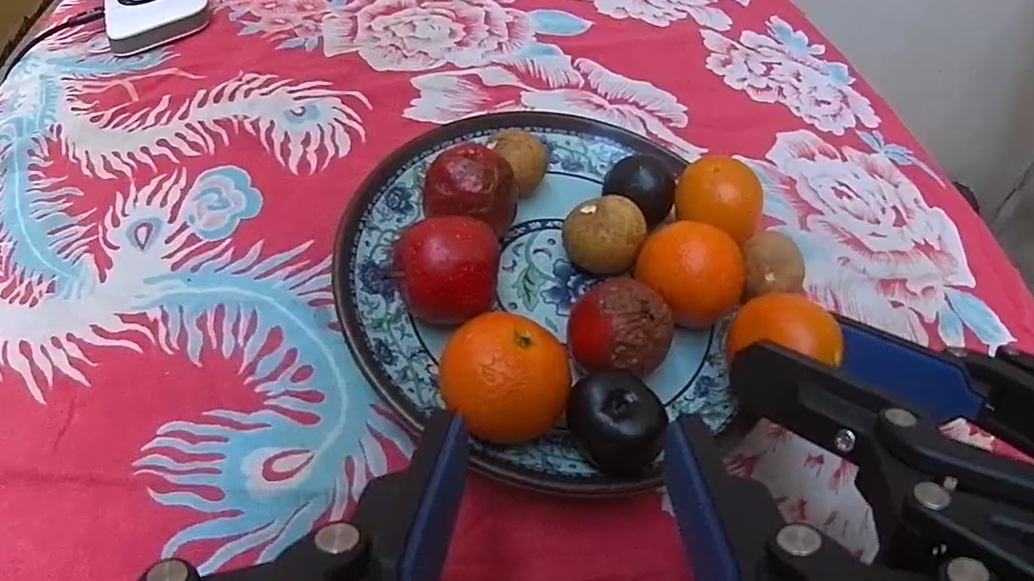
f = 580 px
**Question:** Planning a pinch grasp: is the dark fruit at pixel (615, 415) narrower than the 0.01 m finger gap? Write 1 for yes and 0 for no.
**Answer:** 0

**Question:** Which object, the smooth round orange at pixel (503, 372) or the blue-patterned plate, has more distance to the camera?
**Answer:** The blue-patterned plate, I'd say.

